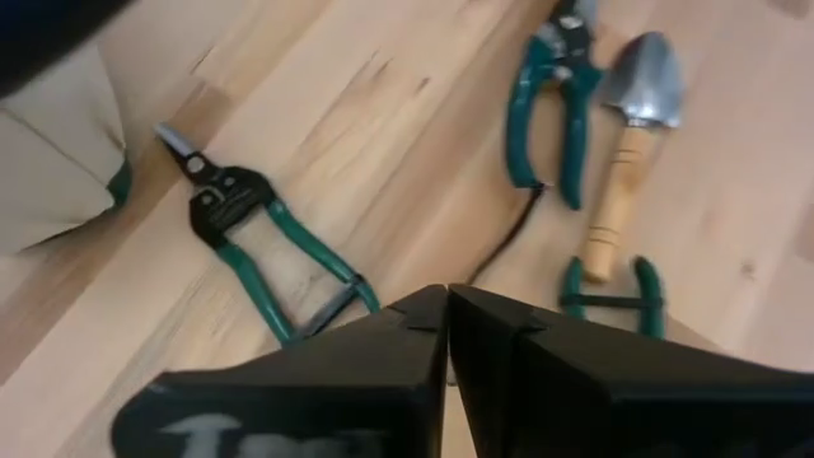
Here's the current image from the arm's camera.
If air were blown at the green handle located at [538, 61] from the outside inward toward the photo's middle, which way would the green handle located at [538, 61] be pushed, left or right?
Left.
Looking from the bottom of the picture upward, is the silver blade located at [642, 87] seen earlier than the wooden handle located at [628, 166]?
No.
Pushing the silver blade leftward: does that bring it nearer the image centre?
Yes.
